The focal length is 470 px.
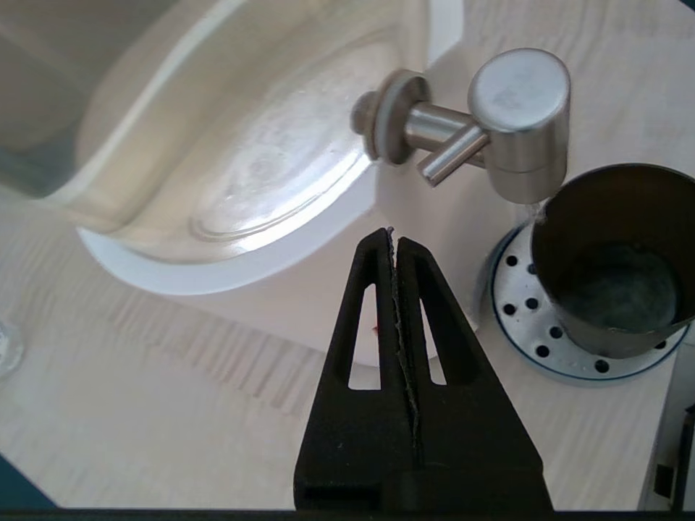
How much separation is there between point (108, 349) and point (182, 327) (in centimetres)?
10.5

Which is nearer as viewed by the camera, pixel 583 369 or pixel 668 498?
pixel 583 369

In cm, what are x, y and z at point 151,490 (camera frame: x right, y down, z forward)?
(-18.7, 21.9, 44.0)

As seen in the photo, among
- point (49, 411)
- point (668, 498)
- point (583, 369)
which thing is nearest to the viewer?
point (583, 369)

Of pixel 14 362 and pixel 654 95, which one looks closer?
pixel 654 95

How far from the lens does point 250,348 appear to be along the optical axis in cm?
45.5

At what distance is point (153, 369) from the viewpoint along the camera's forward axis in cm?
49.7

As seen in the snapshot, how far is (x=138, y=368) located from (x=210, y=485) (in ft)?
0.527

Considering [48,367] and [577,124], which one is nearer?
[577,124]

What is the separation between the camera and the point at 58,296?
0.602m

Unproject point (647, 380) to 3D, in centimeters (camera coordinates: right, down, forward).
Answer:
(20.3, 8.2, 31.5)

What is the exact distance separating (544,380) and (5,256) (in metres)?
0.735

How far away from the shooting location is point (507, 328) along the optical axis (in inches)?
12.67

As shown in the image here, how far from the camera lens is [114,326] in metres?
0.542

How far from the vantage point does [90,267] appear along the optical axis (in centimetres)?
59.3

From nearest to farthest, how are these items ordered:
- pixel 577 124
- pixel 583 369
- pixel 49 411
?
1. pixel 583 369
2. pixel 577 124
3. pixel 49 411

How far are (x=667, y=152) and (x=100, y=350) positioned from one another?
1.950 ft

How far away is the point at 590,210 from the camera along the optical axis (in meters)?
0.254

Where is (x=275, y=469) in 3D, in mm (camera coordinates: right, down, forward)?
(-62, 179, 398)

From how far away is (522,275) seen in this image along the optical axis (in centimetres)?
33.0

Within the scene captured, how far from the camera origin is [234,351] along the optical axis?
0.462 meters

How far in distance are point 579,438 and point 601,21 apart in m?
0.368

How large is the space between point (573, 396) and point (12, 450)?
1.999ft
